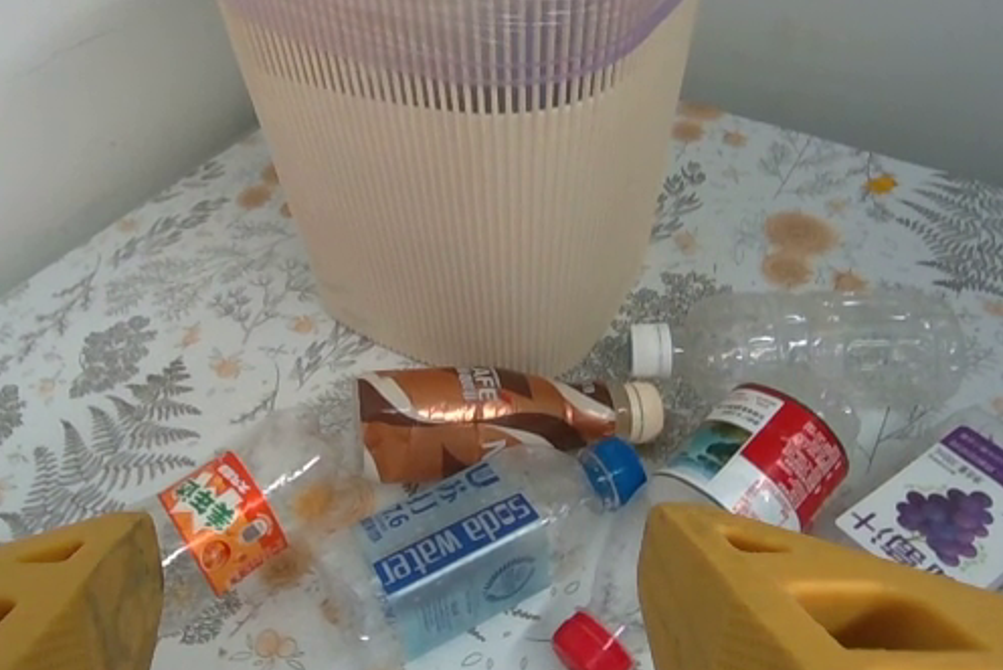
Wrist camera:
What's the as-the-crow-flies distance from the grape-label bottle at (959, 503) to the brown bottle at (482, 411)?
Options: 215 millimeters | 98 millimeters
215 millimeters
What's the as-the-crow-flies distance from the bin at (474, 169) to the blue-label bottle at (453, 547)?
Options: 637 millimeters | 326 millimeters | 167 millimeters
167 millimeters
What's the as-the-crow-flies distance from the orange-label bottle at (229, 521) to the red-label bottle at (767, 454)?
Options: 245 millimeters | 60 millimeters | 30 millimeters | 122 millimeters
245 millimeters
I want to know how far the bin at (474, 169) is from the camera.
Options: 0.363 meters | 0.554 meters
0.363 meters
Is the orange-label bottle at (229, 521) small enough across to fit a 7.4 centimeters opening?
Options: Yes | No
Yes
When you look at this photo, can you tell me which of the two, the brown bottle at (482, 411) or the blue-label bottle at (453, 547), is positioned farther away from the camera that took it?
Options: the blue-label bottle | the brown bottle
the brown bottle
